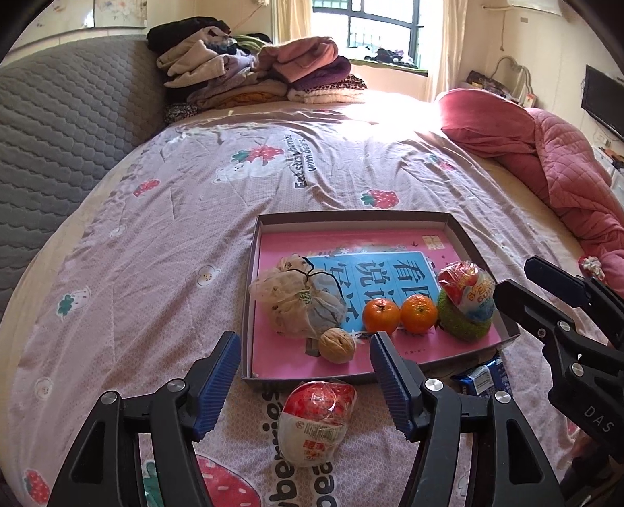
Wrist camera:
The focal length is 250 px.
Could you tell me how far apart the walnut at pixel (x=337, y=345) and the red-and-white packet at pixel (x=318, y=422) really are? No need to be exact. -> 8 cm
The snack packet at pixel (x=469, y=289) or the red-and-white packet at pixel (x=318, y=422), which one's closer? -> the red-and-white packet
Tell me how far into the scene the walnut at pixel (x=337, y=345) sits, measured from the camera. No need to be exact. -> 21 cm
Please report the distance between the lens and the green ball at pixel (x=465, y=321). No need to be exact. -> 22 cm
